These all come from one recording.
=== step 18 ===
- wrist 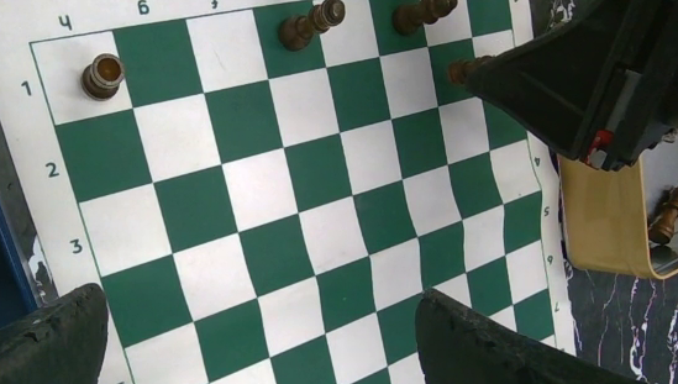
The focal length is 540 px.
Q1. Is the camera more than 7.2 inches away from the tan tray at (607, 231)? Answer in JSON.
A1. {"result": true}

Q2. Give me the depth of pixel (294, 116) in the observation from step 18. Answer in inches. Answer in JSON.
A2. {"result_in": 11.6}

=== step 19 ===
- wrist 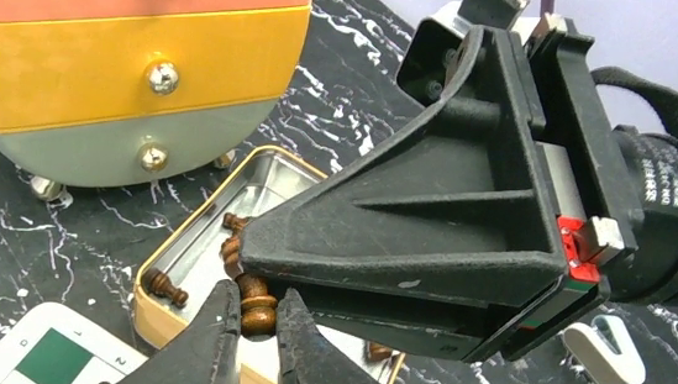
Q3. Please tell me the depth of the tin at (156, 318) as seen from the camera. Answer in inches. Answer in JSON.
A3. {"result_in": 13.2}

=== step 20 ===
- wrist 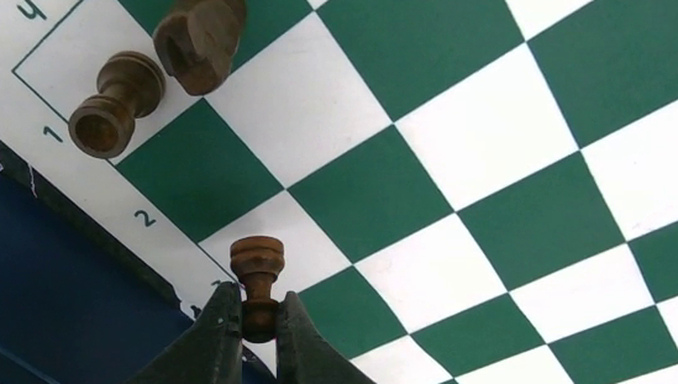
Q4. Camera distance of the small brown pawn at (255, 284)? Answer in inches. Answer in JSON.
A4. {"result_in": 5.5}

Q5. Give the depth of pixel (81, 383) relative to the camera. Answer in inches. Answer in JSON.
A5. {"result_in": 5.6}

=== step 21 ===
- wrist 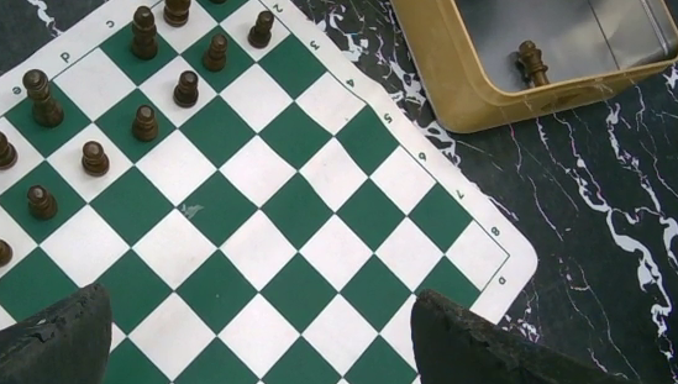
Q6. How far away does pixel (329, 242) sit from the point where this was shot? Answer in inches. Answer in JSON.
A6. {"result_in": 13.7}

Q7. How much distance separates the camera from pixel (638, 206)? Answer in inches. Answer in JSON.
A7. {"result_in": 17.8}

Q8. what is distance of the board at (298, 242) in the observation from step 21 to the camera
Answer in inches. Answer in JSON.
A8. {"result_in": 13.4}

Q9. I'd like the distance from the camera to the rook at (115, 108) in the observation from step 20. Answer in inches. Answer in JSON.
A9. {"result_in": 4.5}

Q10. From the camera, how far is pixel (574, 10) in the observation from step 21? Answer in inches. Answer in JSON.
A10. {"result_in": 19.1}

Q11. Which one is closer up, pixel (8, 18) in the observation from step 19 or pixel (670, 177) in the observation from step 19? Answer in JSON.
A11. {"result": "pixel (670, 177) in the observation from step 19"}

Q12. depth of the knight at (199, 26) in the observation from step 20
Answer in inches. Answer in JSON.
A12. {"result_in": 4.1}

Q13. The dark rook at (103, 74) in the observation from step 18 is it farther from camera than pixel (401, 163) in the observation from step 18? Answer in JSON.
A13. {"result": false}

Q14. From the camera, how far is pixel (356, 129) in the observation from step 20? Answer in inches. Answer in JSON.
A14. {"result_in": 5.9}

